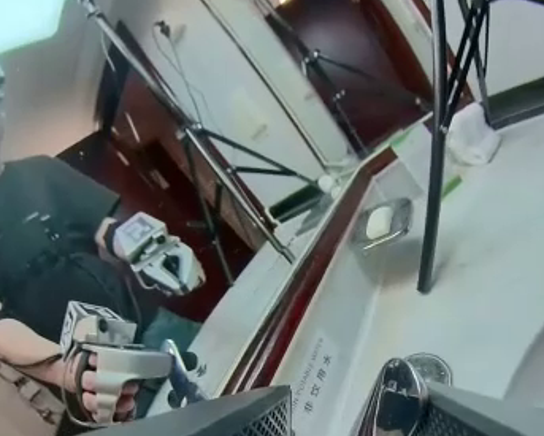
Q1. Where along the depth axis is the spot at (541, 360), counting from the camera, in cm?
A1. 8.9 cm

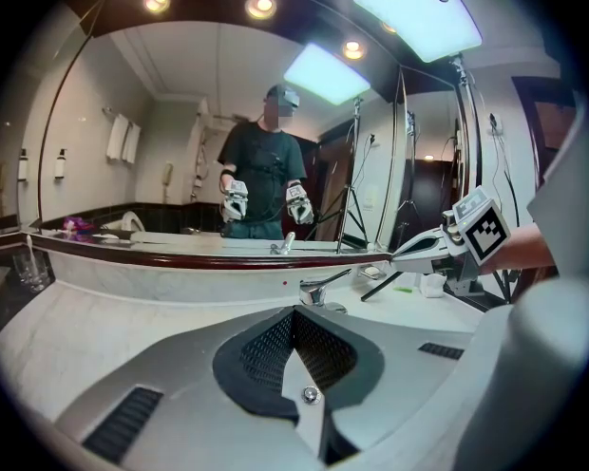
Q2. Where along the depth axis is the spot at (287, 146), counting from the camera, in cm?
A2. 83.3 cm

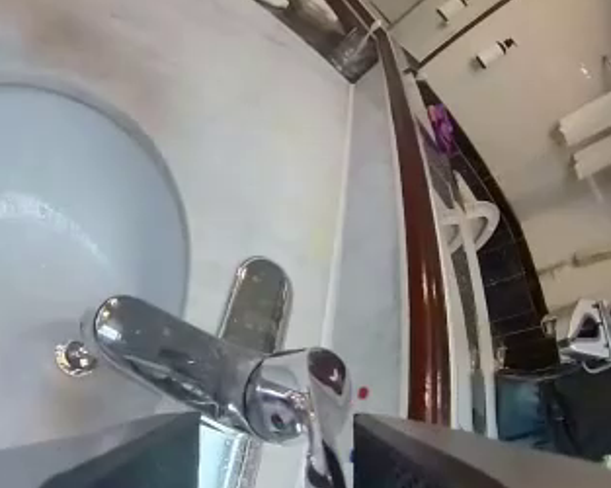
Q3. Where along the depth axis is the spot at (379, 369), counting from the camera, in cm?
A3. 23.9 cm

